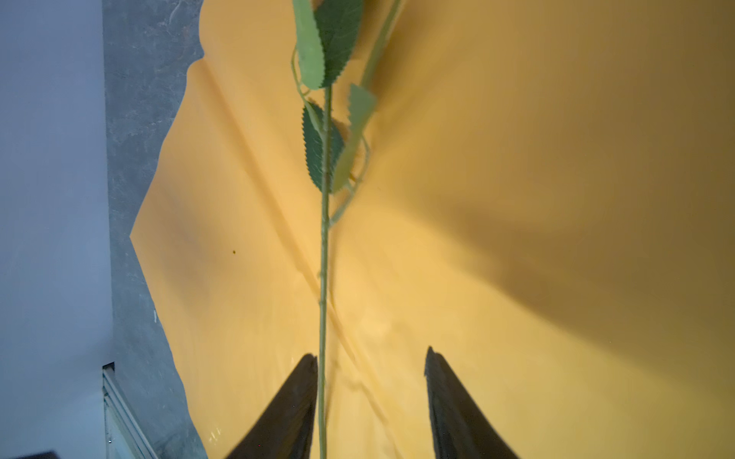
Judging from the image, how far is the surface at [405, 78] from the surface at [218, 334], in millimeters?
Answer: 262
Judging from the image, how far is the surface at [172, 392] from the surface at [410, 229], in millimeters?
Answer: 397
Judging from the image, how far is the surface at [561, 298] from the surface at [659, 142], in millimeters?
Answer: 58
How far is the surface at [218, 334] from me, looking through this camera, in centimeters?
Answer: 24.7
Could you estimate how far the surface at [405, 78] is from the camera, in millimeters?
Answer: 119
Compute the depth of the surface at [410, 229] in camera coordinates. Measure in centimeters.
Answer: 12.8
